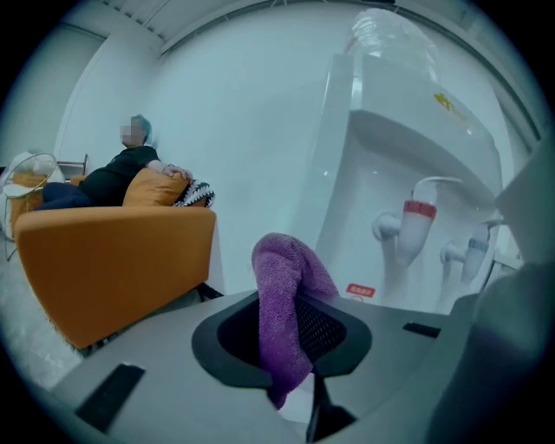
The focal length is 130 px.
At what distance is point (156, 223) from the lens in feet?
1.037

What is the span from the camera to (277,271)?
9.5 centimetres

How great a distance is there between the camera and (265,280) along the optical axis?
9.5 centimetres

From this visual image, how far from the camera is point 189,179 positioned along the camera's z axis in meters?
0.506

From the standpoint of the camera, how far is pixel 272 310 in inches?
3.44

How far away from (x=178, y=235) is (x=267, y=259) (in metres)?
0.457

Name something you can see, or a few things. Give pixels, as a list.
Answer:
- red label (361, 290)
- dispenser (382, 164)

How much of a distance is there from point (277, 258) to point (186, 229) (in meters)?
0.466

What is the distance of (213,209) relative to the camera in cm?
51.2

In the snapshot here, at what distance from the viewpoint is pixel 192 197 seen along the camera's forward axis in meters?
0.509

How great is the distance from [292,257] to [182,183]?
606 mm

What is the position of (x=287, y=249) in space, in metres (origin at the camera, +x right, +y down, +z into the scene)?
(0.008, 0.020, 0.103)

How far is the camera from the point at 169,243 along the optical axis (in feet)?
1.226

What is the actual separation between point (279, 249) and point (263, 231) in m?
0.340

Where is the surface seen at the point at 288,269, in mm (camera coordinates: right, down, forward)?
(8, 35, 96)
